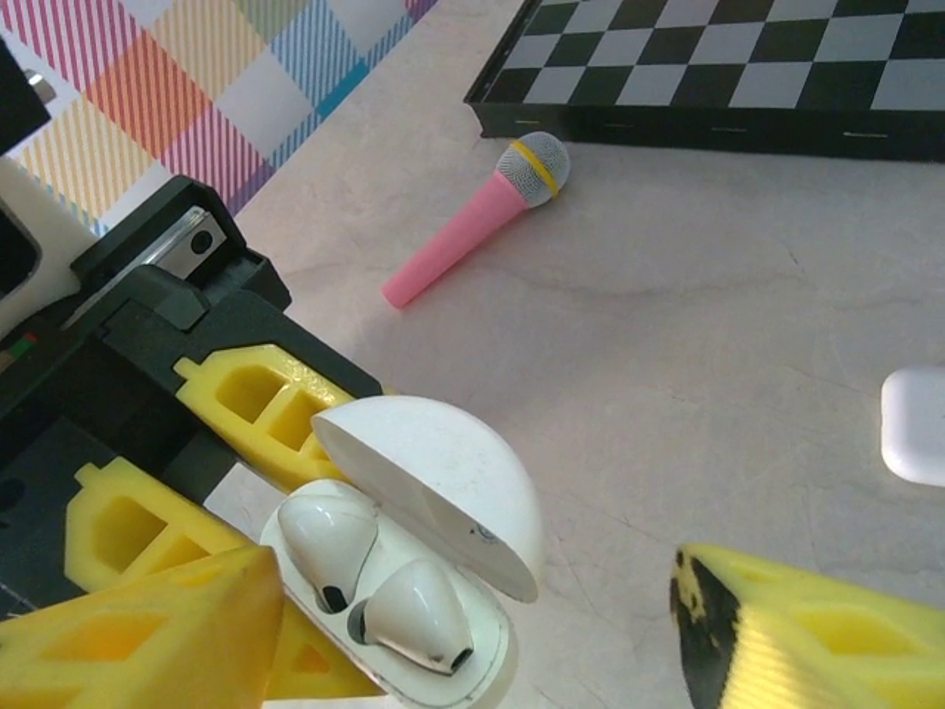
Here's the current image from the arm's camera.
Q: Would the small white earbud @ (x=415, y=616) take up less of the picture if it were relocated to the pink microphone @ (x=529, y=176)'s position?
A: Yes
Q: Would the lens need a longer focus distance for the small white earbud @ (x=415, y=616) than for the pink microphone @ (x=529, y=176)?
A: No
